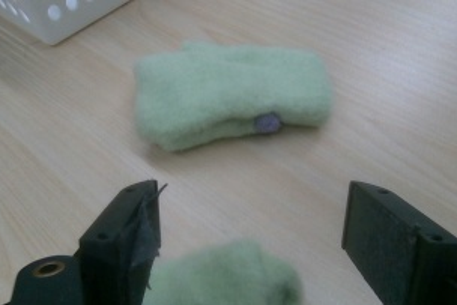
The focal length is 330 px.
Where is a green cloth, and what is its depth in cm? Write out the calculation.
Pixel: (209, 86)
Endpoints: (136, 105), (324, 71)
Size in pixels = sqrt((324 - 136)^2 + (105 - 71)^2) = 191 px
Actual size: about 11.1 cm
Distance = focal length * actual size / size in pixels = 330 * 11.1 / 191 = 19.2 cm
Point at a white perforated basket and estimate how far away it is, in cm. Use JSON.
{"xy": [50, 18], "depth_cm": 22.3}
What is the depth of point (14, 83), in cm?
22.2
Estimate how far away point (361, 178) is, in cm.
17.2
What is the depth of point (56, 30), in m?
0.232
